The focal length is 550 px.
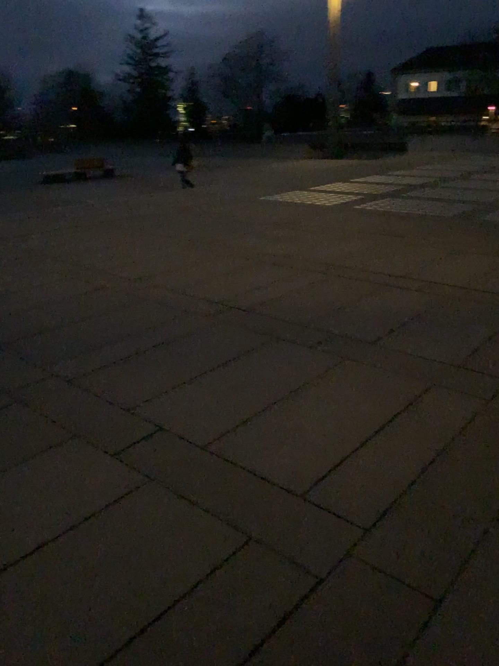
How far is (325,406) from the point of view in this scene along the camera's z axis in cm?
385

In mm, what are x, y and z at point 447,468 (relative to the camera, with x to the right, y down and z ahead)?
(1123, 806, 3131)

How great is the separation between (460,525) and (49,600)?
1.91 metres

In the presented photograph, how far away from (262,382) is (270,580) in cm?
193

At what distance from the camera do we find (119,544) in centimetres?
262

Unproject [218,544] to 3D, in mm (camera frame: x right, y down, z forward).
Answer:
(-142, 1028, 2613)

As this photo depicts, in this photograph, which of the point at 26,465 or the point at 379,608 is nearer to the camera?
the point at 379,608

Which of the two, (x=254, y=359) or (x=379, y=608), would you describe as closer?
(x=379, y=608)

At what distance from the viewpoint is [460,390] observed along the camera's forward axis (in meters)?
4.00

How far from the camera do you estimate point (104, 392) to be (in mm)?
4094

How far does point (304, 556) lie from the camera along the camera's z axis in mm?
2523

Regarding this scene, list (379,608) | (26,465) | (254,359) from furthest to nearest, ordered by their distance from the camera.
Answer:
(254,359)
(26,465)
(379,608)

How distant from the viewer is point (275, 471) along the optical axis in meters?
3.15

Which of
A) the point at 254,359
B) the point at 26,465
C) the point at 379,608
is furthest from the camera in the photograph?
the point at 254,359

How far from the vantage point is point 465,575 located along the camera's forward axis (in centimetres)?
239

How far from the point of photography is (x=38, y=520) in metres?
2.79

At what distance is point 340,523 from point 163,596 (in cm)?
92

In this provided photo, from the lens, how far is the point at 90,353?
4.76 meters

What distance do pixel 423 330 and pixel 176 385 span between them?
2303 mm

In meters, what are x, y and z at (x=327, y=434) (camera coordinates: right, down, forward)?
(0.50, 0.69, 3.50)

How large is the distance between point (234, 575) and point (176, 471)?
86 cm

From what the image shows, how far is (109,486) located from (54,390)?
1.37m
